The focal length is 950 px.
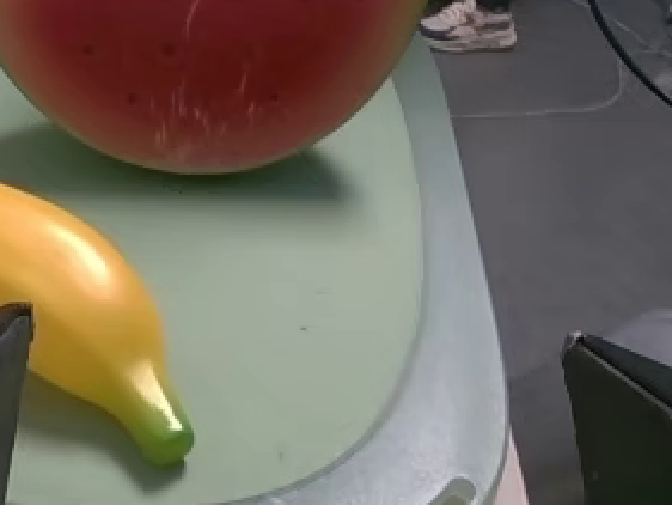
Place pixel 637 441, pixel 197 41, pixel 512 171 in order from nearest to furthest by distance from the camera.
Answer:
pixel 637 441 < pixel 197 41 < pixel 512 171

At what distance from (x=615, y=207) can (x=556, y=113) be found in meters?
0.375

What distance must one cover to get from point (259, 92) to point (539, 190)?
1.777m

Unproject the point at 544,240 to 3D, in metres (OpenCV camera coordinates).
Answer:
(0.384, -0.020, 1.836)

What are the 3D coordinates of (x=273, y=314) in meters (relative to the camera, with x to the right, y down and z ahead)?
(-0.015, 0.015, 0.225)

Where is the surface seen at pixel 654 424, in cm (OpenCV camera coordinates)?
(3.4, 1.9, 10.5)

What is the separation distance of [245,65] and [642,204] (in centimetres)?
184.9

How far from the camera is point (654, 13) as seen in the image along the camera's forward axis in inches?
112.47

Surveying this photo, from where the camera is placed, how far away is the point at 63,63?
240 mm

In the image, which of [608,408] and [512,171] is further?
[512,171]

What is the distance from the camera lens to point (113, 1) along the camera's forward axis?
9.28 inches

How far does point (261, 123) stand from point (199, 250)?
41 millimetres

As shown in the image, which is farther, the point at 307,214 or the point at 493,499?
the point at 307,214

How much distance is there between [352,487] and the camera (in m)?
0.186

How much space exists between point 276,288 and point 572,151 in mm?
1972

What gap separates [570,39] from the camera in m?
2.612

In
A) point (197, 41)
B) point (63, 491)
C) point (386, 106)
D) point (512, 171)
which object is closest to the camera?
point (63, 491)

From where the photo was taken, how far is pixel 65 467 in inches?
6.94

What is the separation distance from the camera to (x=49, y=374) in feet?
0.609

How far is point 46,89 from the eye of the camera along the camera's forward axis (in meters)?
0.244

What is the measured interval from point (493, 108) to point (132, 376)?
6.983ft

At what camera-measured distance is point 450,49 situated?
7.976ft

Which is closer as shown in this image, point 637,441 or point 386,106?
point 637,441
